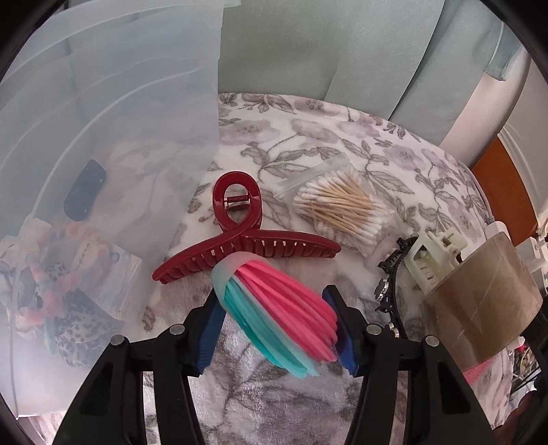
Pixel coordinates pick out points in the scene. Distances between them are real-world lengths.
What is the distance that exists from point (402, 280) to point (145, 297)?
201mm

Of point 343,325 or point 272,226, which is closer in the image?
point 343,325

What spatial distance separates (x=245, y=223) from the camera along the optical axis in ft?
0.429

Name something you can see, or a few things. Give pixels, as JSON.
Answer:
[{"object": "translucent plastic container", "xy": [102, 119]}]

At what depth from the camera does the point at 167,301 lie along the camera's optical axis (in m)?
0.131

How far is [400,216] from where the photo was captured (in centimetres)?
18.1

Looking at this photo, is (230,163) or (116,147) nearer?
(116,147)

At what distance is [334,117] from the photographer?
10.26 inches

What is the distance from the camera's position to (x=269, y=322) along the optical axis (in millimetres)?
78

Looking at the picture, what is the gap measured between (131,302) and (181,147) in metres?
0.113

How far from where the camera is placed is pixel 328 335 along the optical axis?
8.1cm

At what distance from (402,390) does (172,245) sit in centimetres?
21.4

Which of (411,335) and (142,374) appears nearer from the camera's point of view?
(142,374)

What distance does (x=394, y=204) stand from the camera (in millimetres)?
189

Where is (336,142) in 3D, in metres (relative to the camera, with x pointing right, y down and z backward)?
(0.078, -0.113, -0.231)

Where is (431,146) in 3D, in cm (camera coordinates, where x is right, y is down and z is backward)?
(28.0, -15.6, -26.8)

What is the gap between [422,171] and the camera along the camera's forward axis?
0.742 ft
